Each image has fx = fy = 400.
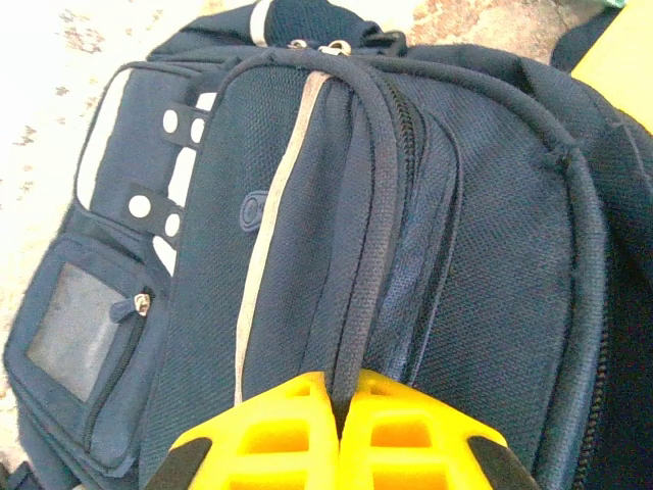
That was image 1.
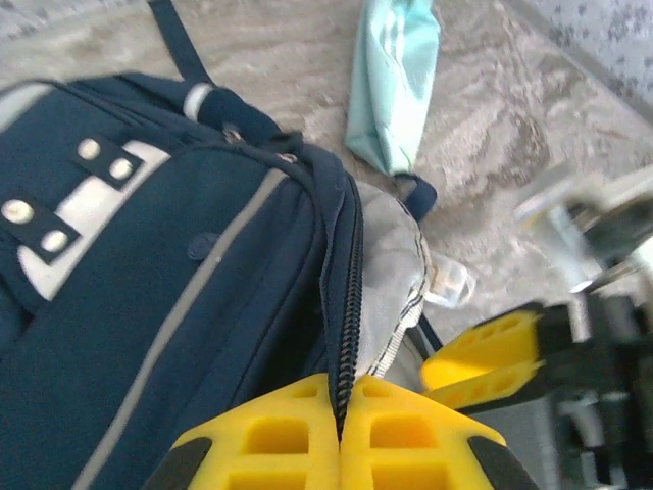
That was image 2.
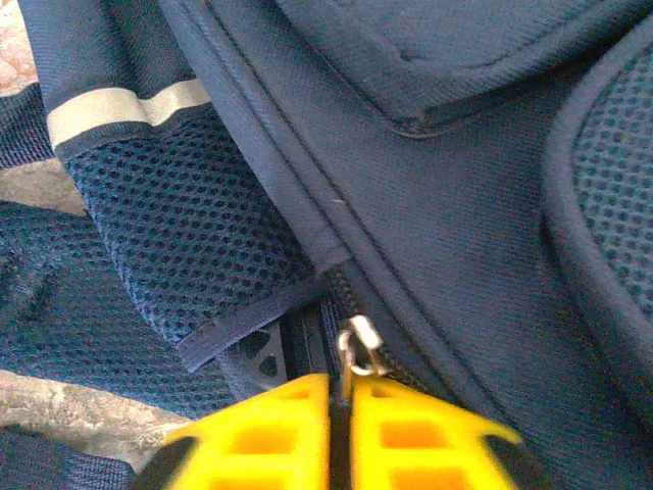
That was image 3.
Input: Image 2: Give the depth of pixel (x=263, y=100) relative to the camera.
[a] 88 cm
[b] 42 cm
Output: b
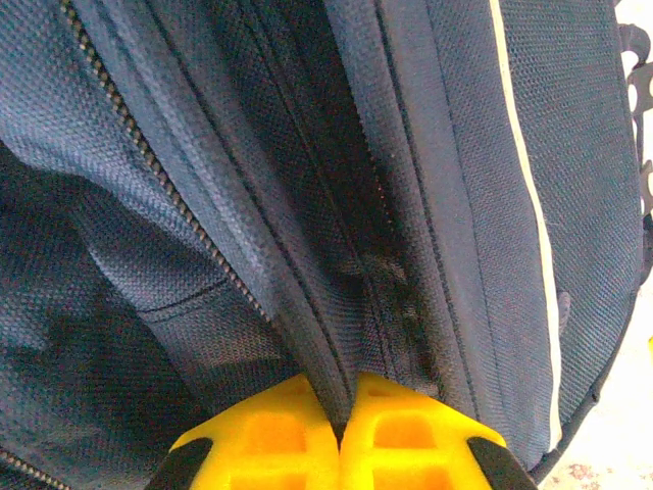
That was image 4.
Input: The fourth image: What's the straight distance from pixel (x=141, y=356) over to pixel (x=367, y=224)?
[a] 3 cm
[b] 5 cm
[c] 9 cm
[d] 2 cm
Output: b
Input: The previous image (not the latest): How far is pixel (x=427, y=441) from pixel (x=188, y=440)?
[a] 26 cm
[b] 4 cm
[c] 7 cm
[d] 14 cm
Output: b
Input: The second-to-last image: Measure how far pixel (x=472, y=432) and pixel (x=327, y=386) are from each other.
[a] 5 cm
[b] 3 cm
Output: b
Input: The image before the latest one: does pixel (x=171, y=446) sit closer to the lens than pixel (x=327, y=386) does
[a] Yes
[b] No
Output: a
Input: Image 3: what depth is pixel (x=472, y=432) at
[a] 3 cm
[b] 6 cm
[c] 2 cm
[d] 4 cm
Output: b
